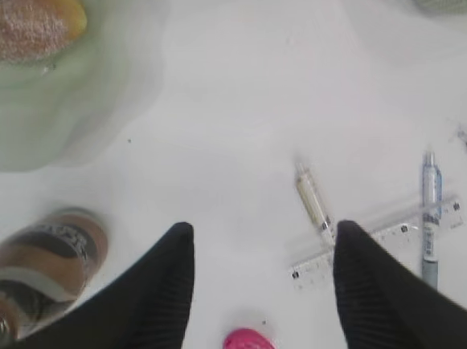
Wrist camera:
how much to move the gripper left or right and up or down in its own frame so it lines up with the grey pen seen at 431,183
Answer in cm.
right 14.3cm / down 7.8cm
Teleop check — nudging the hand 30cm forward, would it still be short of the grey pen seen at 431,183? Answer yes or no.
no
